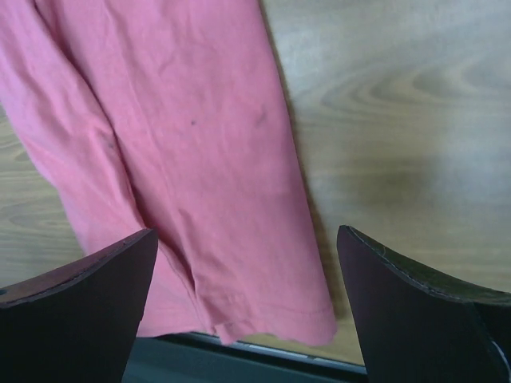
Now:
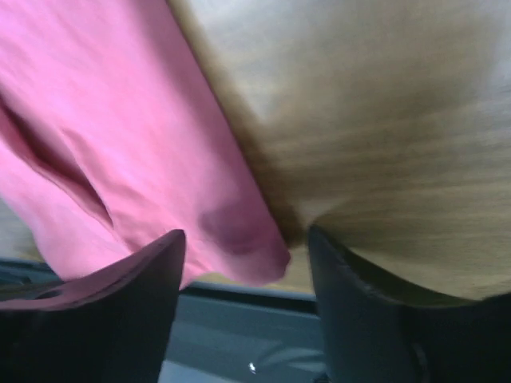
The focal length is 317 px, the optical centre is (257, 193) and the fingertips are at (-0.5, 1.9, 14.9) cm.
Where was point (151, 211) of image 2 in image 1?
[227, 278]
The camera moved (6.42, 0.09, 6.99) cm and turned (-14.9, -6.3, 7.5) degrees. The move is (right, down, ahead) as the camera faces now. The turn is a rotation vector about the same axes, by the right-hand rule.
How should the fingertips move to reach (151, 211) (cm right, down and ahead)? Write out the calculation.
Match in image 1: (227, 278)
Lens distortion: small
Corrected for the turn = (227, 278) rotated by (14.9, 6.3, -7.5) degrees = (268, 194)
Shift in x = 268 − 151 = 117 px
Pixels from centre = 268 − 257 = 11 px
Depth = (focal length × move right − pixels from centre × move ahead) / shift = (317 × 6.42 − 11 × 6.99) / 117 = (2035.14 − 76.89) / 117 = 1958.25 / 117 = 16.7 cm
Right of the camera = (x − centre x) × depth / focal length = (151 − 257) × 16.7 / 317 = -5.6 cm
Down from the camera = (y − centre y) × depth / focal length = (211 − 193) × 16.7 / 317 = 0.9 cm
Offset = (right, down, depth) − fingertips = (-5.6, 0.9, 16.7) − (-0.5, 1.9, 14.9) = (-5.1, -1.0, 1.8) cm
If I closed now, would that point be between the fingertips? no
